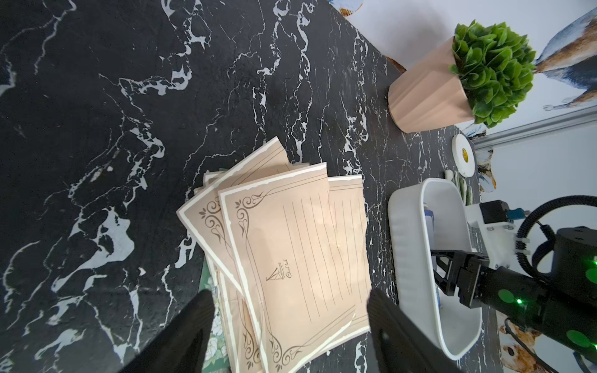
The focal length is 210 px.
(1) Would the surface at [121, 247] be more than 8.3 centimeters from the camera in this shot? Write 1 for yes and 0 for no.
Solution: 1
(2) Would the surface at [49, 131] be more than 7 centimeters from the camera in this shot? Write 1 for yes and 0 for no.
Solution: 1
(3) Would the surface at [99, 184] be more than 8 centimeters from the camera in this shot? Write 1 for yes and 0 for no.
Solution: 1
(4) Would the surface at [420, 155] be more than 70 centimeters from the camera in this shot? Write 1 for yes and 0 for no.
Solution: 0
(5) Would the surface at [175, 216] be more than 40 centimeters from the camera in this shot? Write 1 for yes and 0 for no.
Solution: 0
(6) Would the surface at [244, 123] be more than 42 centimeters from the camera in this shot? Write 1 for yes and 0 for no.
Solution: 0
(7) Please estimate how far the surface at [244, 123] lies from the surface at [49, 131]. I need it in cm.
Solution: 15.2
